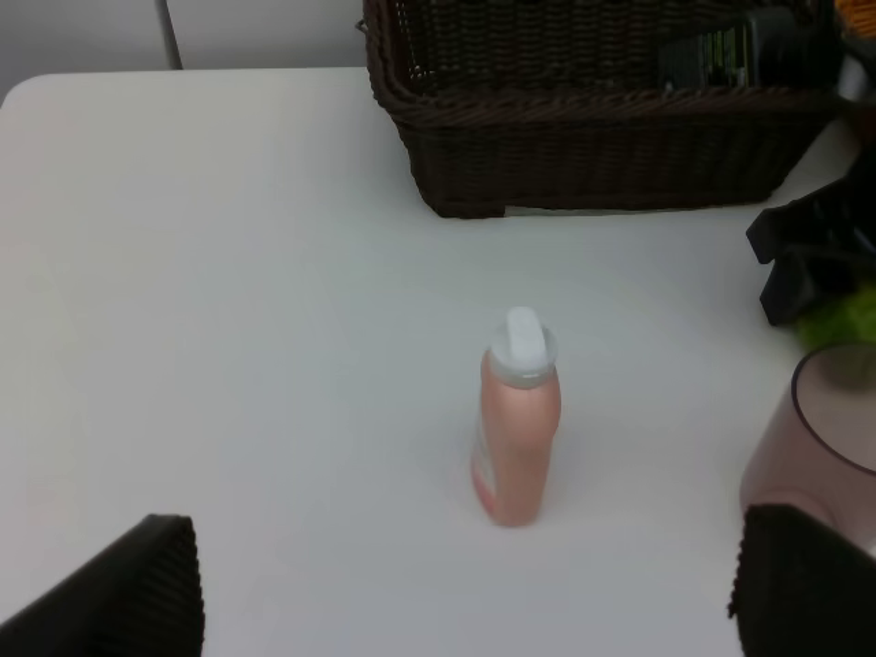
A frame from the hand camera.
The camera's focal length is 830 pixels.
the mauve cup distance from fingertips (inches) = 10.1
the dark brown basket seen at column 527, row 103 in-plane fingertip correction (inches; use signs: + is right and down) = (+1.7, -0.6)
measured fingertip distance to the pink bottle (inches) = 8.6
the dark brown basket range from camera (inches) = 17.7
